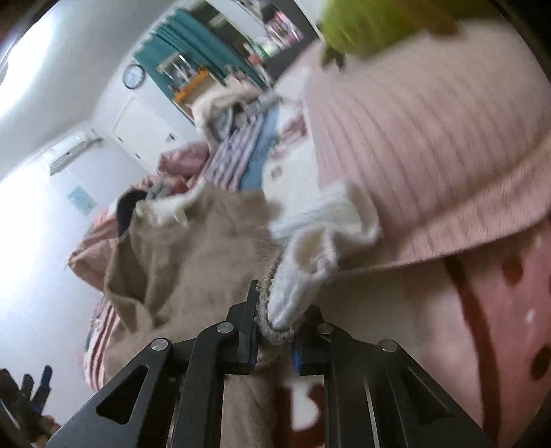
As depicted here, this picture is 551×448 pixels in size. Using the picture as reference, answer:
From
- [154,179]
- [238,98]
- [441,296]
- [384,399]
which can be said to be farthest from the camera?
[238,98]

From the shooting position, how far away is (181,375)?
0.061m

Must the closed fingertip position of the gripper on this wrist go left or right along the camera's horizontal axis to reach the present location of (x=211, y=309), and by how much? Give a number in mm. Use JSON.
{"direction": "left", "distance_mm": 68}

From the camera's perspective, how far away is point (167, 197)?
380mm

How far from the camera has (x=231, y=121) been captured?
161.9 centimetres

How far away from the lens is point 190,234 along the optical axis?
321mm

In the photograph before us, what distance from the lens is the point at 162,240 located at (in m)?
0.332

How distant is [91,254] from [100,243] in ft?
0.253

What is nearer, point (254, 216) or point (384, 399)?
point (384, 399)

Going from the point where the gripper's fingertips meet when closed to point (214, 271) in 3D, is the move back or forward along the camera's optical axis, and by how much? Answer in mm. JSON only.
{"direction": "forward", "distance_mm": 129}

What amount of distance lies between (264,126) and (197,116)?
120.7 centimetres

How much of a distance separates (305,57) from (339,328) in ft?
3.715

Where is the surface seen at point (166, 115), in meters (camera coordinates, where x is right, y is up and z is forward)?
(-1.605, 1.805, 2.564)

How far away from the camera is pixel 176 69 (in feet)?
6.324

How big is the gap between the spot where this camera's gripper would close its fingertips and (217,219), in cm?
20.5

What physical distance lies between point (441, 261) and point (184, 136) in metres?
3.447

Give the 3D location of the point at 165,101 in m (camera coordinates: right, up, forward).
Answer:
(-1.585, 1.977, 2.404)

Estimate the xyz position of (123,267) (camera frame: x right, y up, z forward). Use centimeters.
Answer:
(-28.3, -6.4, 33.1)

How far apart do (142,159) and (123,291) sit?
366.8 centimetres

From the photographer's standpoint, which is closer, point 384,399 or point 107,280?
point 384,399

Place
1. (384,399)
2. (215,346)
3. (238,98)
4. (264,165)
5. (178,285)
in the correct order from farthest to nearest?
(238,98) → (264,165) → (178,285) → (215,346) → (384,399)

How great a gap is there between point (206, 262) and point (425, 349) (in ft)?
0.865

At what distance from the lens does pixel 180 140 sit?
2.874 meters

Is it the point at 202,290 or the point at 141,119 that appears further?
the point at 141,119

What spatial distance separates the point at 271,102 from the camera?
0.958 metres

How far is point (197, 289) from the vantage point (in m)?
0.257

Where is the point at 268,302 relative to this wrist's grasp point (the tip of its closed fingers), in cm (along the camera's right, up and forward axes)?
(-0.2, 1.0, -5.0)
